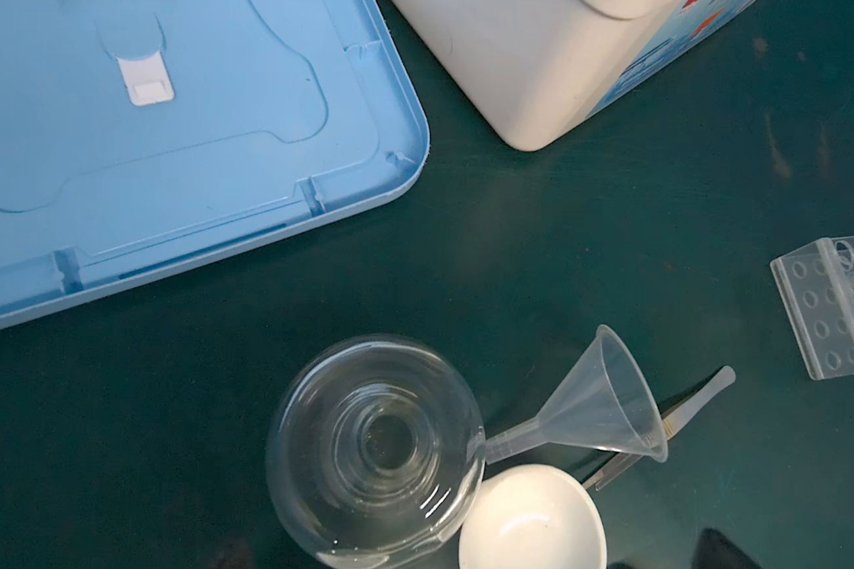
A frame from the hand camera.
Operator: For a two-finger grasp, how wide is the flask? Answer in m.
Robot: 0.075 meters.
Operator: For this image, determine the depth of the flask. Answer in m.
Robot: 0.147 meters.
